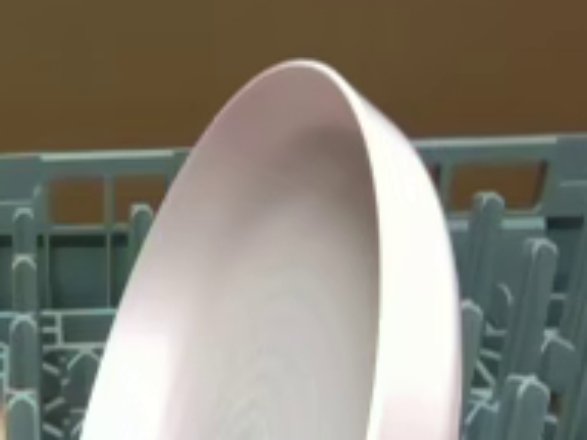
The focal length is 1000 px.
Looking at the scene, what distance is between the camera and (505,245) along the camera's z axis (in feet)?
1.79

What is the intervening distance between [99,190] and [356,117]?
0.32 meters

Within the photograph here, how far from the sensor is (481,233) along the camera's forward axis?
0.53 meters

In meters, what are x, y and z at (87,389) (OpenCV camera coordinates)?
(-0.091, 0.076, 0.441)

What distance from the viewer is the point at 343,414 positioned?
0.22 metres

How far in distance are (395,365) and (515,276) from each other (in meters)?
0.40

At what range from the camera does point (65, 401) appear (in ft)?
1.42

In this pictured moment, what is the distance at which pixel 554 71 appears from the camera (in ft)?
2.09

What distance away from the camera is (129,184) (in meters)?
0.51

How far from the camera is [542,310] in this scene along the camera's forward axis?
1.630 ft

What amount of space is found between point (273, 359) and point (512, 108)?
0.41m

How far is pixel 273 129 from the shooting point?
0.26 m

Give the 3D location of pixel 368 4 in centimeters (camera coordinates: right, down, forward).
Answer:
(3.7, -12.0, 60.1)

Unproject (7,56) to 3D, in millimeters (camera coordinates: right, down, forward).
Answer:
(-165, -97, 570)

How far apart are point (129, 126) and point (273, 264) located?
0.35 m

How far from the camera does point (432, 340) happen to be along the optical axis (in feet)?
0.53

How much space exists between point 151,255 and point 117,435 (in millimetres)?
56

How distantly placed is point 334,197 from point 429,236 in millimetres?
72
